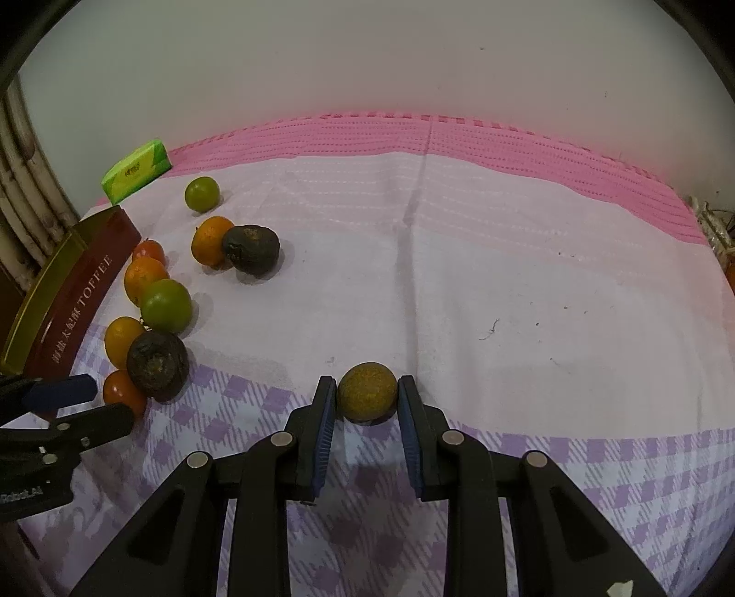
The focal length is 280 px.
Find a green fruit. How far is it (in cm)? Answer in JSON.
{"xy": [166, 301], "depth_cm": 13.7}
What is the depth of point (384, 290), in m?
0.16
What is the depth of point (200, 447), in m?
0.11
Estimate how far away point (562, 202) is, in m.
0.20
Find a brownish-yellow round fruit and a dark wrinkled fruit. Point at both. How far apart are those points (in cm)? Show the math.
Brownish-yellow round fruit: pixel (368, 388), depth ≈ 10.8 cm
Dark wrinkled fruit: pixel (156, 355), depth ≈ 12.1 cm
Difference across the image ≈ 11.4 cm
Depth difference = 12.1 - 10.8 = 1.3 cm
Total distance = √(difference across the image² + depth difference²) = √(11.4² + 1.3²) = 11.5 cm
